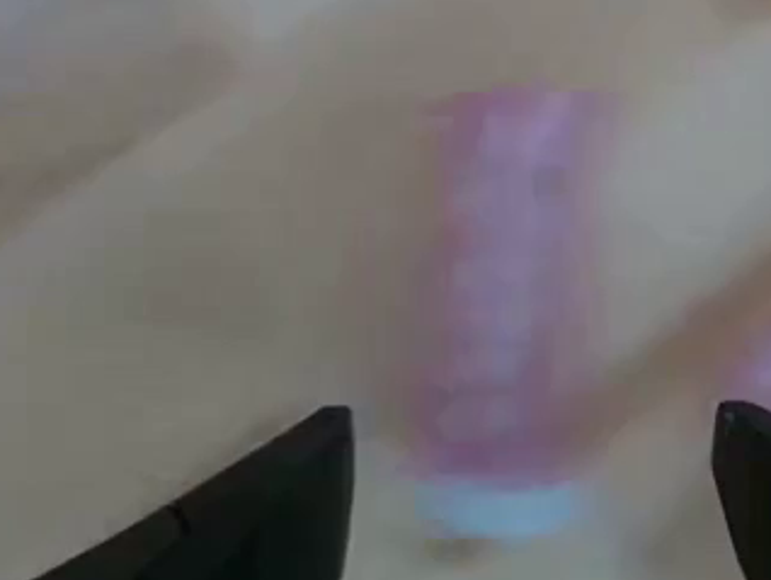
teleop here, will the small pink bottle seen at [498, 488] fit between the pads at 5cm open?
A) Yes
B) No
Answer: A
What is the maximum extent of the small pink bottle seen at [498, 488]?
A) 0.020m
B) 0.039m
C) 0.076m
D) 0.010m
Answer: C
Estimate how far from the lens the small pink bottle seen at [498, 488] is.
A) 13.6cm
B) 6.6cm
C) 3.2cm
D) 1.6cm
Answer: A
